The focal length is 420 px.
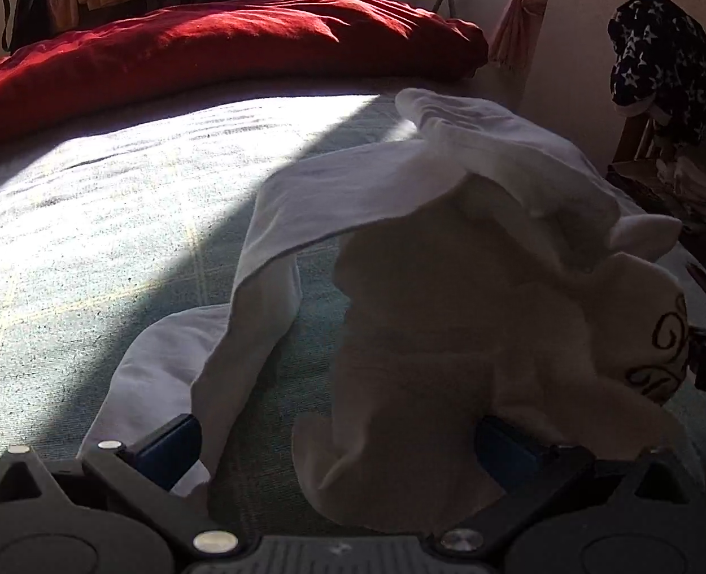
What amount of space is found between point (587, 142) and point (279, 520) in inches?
70.04

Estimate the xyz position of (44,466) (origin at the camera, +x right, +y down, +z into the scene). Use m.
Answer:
(-0.067, 0.038, 0.067)

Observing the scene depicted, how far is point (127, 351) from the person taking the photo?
0.771ft

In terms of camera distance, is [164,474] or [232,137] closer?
[164,474]

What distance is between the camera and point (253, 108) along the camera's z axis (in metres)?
0.55

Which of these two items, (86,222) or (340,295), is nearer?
(340,295)

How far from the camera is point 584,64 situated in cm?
134.8

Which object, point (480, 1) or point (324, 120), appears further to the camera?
point (480, 1)

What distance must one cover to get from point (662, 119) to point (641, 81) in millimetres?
142

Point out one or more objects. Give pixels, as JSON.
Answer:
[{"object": "white shirt", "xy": [457, 299]}]

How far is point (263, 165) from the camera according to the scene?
0.42m

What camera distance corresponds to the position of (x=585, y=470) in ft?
0.25

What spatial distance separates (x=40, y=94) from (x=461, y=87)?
2.663 feet

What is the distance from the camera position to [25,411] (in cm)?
19.2

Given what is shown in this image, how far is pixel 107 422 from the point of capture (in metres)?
0.17

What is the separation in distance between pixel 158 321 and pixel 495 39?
2.12 meters

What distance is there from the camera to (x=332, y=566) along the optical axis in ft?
0.17

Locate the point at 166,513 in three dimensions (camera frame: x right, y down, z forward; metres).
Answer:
(-0.033, 0.040, 0.062)
